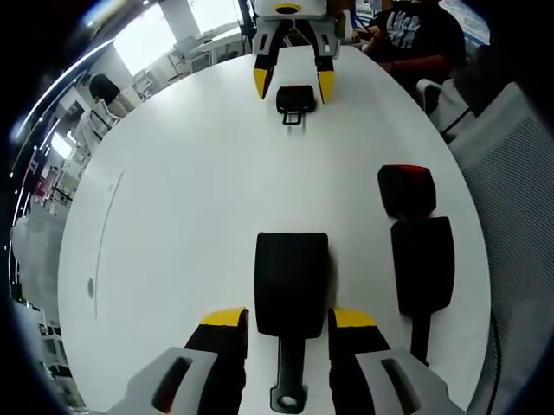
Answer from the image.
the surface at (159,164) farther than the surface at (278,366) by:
0.11 m
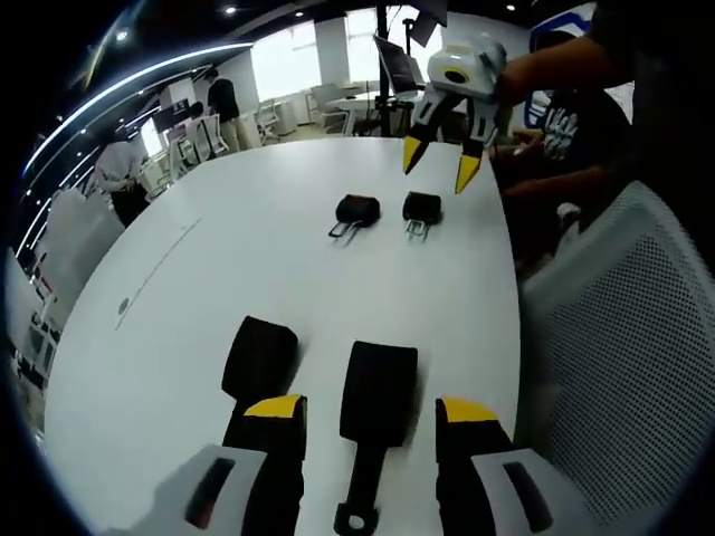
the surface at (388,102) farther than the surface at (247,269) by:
0.47 m
